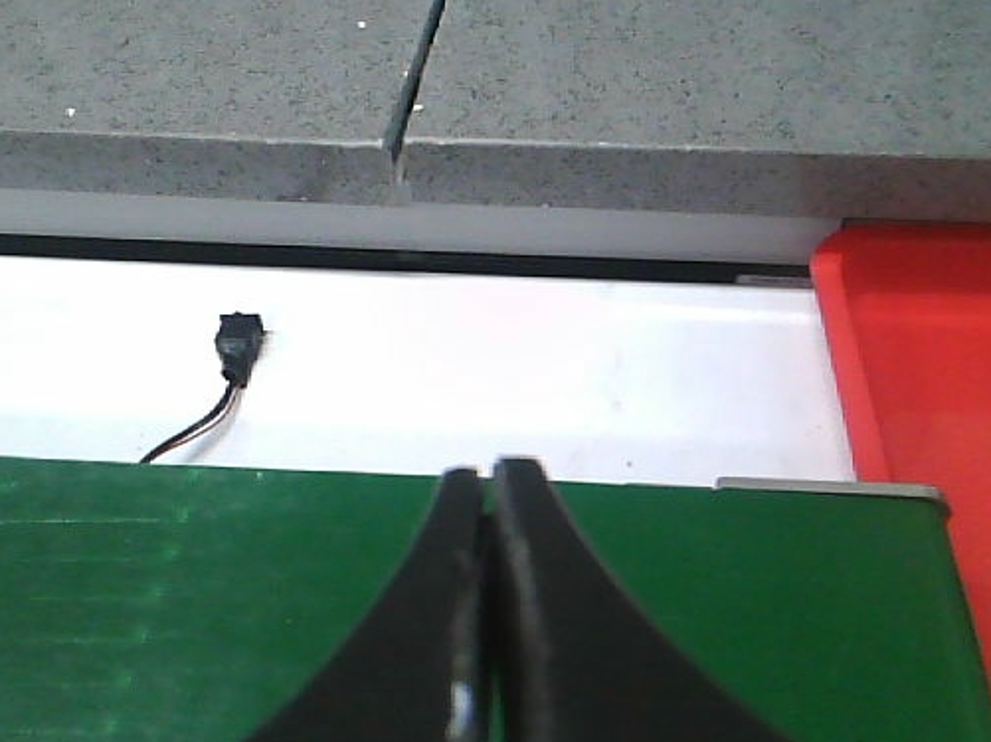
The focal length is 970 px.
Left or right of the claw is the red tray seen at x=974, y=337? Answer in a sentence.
In the photo, the red tray is found to the right of the gripper.
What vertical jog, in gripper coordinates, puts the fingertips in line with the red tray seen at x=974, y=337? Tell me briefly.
It's 128 mm down.
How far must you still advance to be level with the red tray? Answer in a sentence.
For the fingertips to be even with the red tray, the arm must advance 346 mm.
